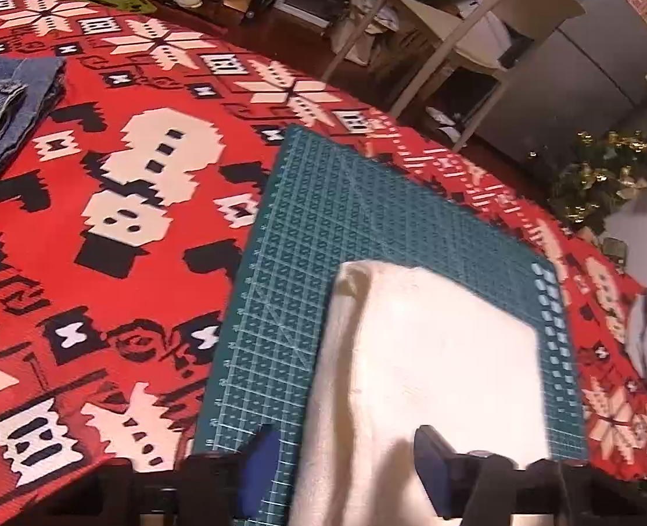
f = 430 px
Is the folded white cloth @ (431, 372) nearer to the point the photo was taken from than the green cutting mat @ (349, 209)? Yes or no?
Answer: Yes.
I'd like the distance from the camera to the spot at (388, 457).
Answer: ~6.6 in.
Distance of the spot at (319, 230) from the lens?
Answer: ~11.3 in.
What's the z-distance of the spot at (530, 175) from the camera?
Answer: ~67.9 in.
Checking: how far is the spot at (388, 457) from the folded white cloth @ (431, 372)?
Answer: ~1.9 in.
